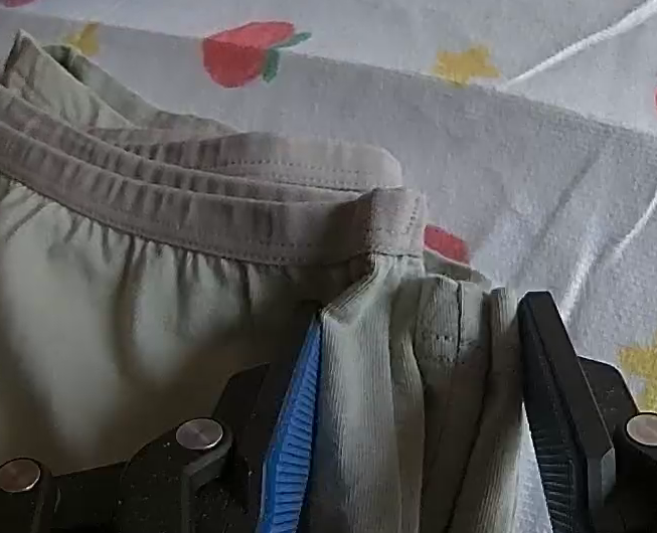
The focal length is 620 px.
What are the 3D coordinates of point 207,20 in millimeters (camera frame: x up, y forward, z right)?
(87, 211, -46)

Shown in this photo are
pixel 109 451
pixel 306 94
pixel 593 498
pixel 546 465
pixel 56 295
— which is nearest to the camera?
pixel 593 498

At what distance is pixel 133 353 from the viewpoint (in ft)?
0.435

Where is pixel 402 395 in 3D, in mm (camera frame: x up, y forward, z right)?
(-23, 106, 12)

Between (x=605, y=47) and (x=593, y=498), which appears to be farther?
(x=605, y=47)

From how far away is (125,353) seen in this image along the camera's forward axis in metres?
0.133

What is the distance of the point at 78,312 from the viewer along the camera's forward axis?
0.461 feet

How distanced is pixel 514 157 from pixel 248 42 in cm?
10.1

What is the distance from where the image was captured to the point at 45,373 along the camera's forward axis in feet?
0.434

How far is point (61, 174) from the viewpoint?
0.160 m

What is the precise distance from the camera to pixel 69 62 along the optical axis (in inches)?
7.94

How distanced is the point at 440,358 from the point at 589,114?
0.084 m

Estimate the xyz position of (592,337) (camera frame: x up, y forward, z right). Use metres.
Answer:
(-0.016, 0.118, 0.053)

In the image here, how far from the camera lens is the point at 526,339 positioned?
4.04 inches

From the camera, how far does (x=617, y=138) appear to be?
14.2 centimetres

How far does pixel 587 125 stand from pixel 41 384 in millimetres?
149

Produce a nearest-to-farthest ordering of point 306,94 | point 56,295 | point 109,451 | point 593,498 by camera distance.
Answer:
point 593,498, point 109,451, point 56,295, point 306,94

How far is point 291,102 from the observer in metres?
0.176

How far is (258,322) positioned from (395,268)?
0.105ft

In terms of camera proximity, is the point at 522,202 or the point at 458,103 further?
the point at 458,103

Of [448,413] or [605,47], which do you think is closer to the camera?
[448,413]

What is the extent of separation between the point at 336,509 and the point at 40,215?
113 millimetres

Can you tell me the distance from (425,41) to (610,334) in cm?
10.6
